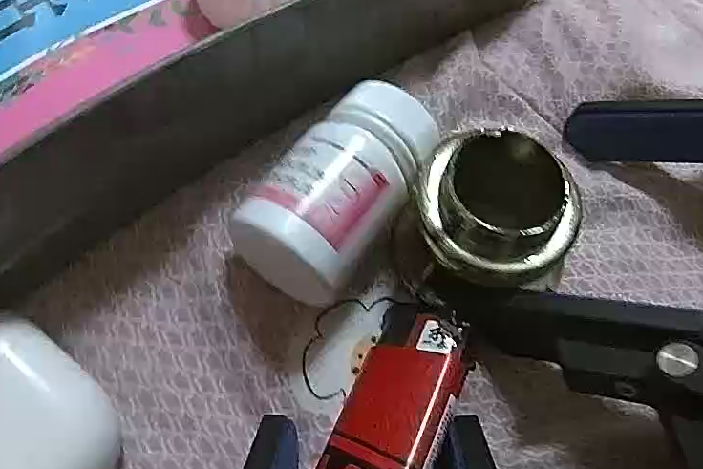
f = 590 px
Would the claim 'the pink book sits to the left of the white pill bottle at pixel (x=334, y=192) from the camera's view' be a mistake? no
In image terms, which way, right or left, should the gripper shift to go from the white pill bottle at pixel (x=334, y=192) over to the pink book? left
